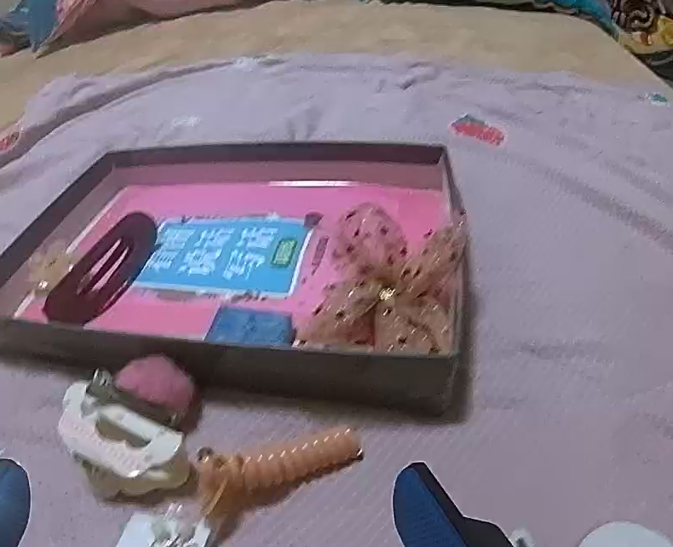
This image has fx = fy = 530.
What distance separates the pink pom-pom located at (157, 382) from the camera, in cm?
23.8 cm.
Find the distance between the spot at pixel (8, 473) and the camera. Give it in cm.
8.7 cm.
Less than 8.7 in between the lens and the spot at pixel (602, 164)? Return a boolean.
False
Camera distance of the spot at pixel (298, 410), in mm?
256 mm.
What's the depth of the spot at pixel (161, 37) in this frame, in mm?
1046 mm.
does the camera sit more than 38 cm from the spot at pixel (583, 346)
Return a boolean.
False
